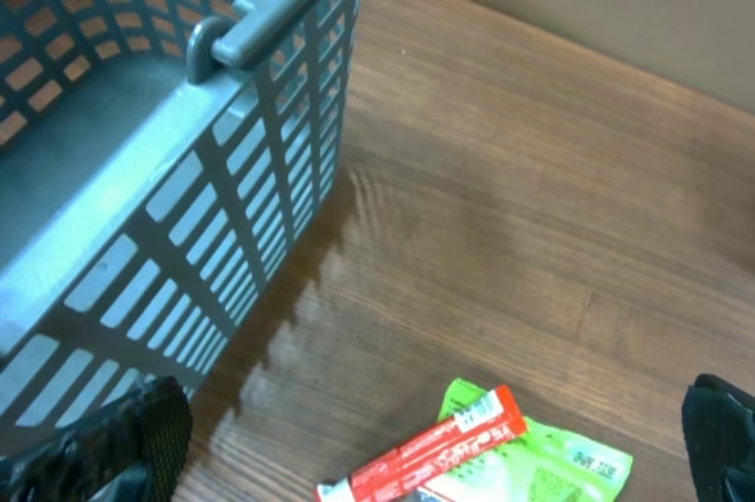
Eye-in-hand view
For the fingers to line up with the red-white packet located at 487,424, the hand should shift 33 mm to the right.
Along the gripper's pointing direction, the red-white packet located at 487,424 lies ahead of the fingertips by 173 mm.
